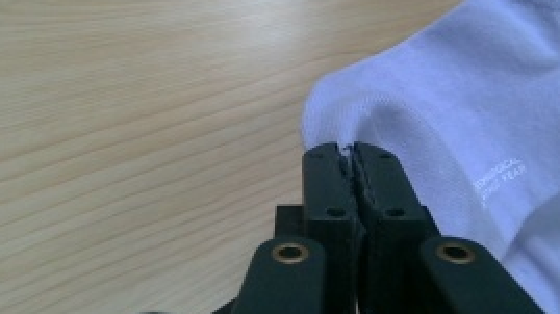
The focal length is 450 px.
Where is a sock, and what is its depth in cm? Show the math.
Pixel: (525, 94)
Endpoints: (442, 17), (555, 194)
Size in pixels = sqrt((555 - 442)^2 + (194 - 17)^2) = 210 px
Physical size ≈ 7.5 cm
Depth = focal length * physical size / size in pixels = 450 * 7.5 / 210 = 16.1 cm
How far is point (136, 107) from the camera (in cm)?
21.7
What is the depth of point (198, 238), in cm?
18.2
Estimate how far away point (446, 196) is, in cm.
12.8
